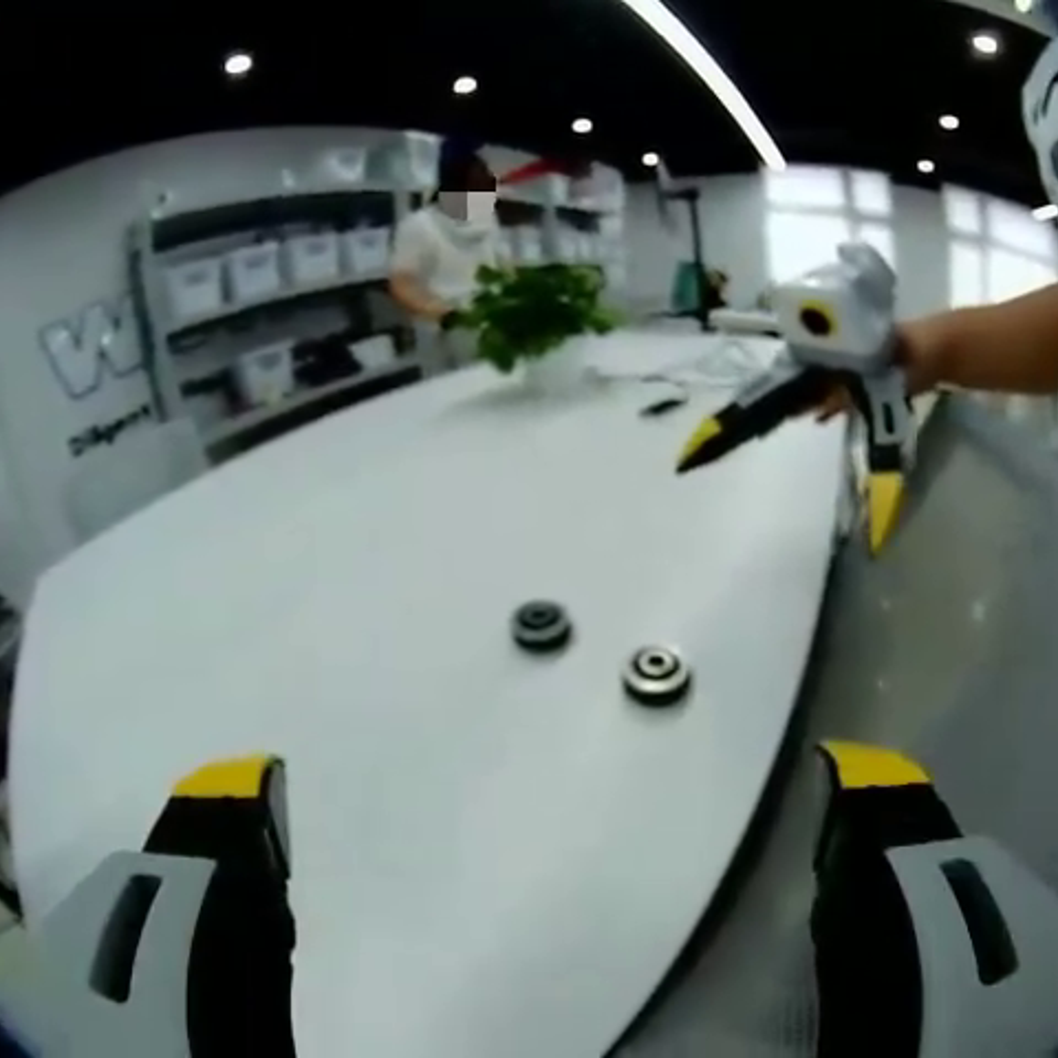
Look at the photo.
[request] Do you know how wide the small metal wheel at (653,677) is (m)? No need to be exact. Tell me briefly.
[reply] I'd put it at 0.04 m.
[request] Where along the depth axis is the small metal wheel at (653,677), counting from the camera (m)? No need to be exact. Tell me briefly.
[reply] 0.27 m from the camera.
